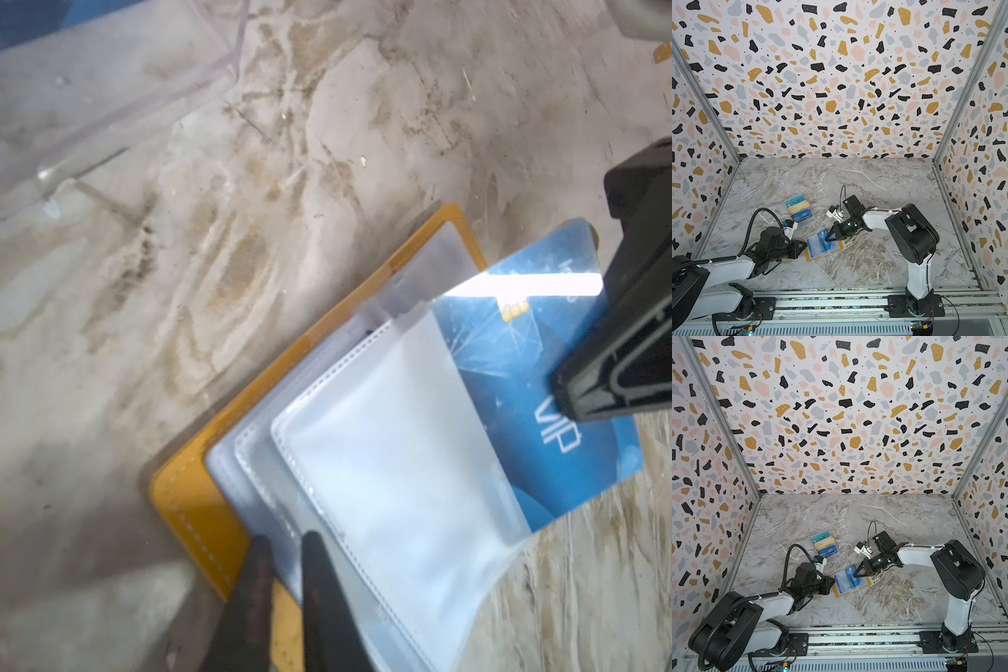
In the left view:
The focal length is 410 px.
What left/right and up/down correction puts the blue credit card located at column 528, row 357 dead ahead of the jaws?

0.070 meters to the right; 0.030 meters up.

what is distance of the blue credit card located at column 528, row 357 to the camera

Around 0.115 meters.

